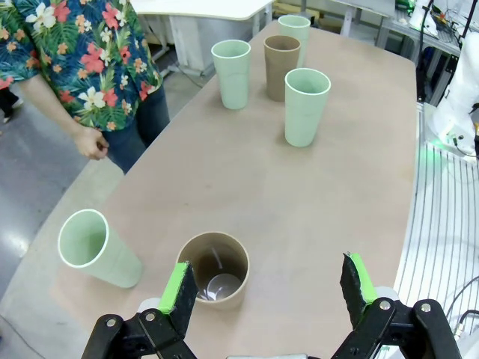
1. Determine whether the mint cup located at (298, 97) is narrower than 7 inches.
Yep
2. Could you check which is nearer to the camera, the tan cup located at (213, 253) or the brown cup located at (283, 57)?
The tan cup
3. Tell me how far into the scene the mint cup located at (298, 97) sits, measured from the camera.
~18.7 inches
